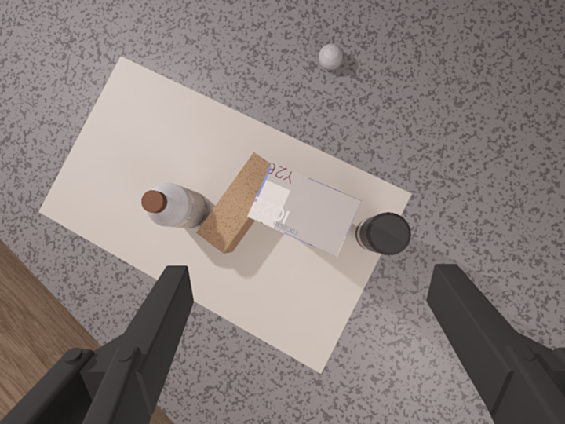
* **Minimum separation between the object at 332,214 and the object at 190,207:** 12 cm
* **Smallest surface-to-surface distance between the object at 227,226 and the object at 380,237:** 14 cm
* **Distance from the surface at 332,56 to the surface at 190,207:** 33 cm
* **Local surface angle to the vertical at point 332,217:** 90 deg
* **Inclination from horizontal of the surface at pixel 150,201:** 0 deg
